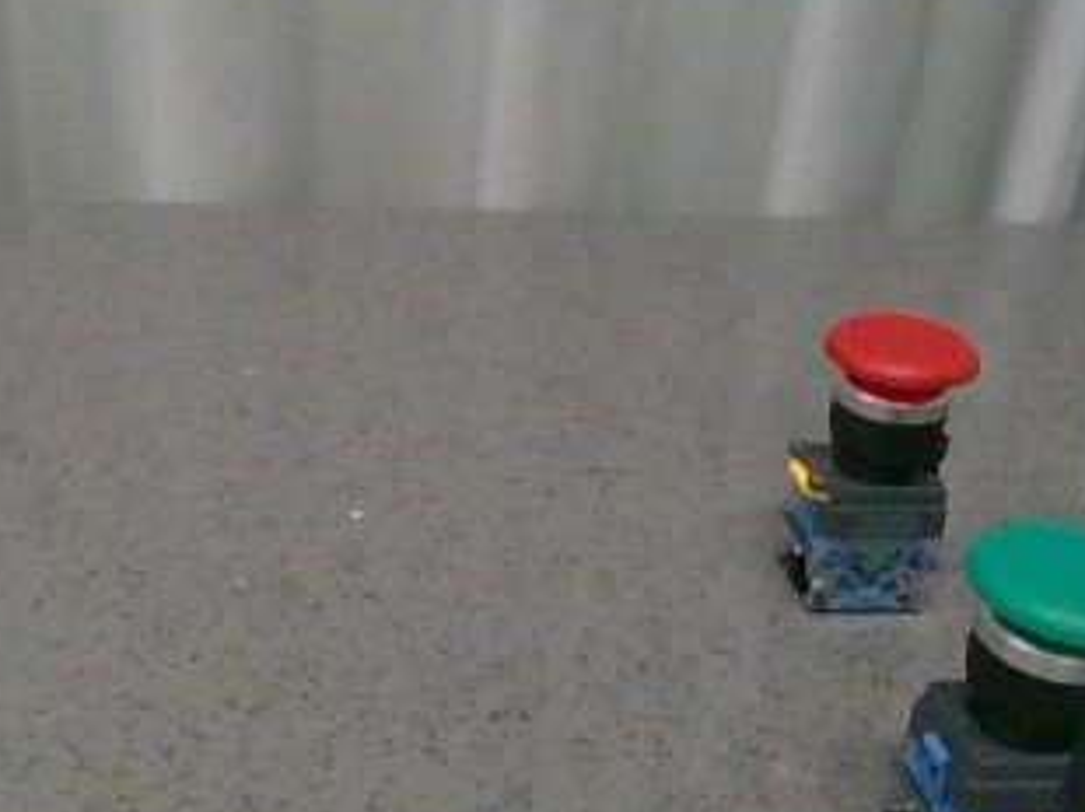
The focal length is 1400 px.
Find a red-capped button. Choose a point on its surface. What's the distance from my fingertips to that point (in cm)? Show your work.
Where the fingertips would meet: pixel (476, 732), depth ≈ 10.2 cm
Red-capped button: pixel (901, 355), depth ≈ 35.5 cm
Ahead = object depth - fingertip depth = 35.5 - 10.2 = 25.3 cm
Right of the fingertips ≈ 13.4 cm
Down from the fingertips ≈ -5.0 cm
Straight-line distance = √(ahead² + right² + down²) = √(25.3² + 13.4² + (-5.0)²) = 29.1 cm
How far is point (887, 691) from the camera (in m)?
0.356
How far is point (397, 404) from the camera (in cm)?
49.7
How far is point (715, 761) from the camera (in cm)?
33.3
